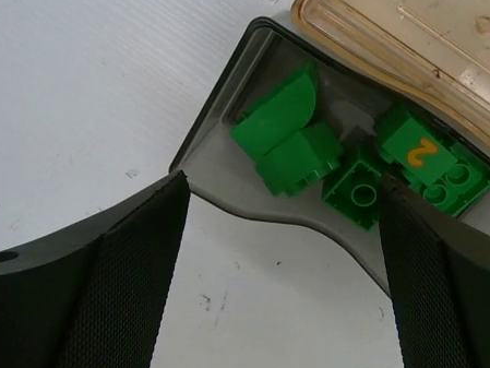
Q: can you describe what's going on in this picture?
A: a dark see-through tray holding several toy building blocks sits on a pale, scuffed surface, with part of a tan translucent container next to it at the top right. two black textured gripper fingers reach in from the bottom of the view. one of the blocks has a number 2 on it.
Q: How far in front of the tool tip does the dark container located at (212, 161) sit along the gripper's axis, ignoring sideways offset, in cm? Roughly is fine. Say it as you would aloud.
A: Three centimetres.
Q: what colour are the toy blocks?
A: they're green.
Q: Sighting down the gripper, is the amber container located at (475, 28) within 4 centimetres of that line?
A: No.
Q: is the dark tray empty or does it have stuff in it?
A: it has several toy blocks in it.
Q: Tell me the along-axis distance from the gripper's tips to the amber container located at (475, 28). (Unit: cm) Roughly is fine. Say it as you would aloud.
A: Nine centimetres.
